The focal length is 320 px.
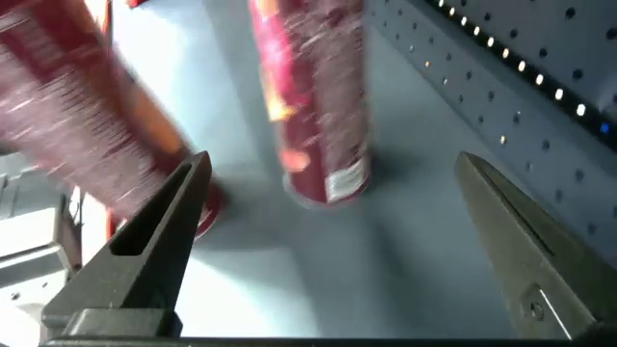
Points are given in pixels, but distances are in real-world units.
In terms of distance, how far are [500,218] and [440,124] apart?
0.188 metres

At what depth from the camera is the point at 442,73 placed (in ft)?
0.885

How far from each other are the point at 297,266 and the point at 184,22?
1.168 ft

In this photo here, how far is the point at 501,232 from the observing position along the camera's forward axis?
92mm

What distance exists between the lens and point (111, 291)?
0.223ft

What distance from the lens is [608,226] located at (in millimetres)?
175

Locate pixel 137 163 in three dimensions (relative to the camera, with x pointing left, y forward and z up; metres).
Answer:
(0.084, 0.157, 0.005)

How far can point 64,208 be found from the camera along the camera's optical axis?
0.423 metres

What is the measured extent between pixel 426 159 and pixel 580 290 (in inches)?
7.30

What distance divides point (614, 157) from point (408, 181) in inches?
4.48

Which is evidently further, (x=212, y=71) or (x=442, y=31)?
(x=212, y=71)

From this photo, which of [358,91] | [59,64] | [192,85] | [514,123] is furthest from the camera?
[192,85]

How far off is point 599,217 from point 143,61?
0.440 metres

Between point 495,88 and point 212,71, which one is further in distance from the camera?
point 212,71

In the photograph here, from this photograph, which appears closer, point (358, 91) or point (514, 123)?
point (358, 91)

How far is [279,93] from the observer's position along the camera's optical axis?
0.158m

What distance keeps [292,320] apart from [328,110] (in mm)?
128

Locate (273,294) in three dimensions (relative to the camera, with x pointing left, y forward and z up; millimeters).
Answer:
(21, 204, -79)

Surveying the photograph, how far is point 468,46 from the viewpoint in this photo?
238 mm

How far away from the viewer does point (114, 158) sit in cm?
14.8

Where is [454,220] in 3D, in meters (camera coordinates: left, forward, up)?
(-0.101, 0.215, -0.032)

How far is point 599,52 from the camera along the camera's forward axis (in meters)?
0.174

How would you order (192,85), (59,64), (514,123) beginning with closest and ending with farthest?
(59,64) < (514,123) < (192,85)
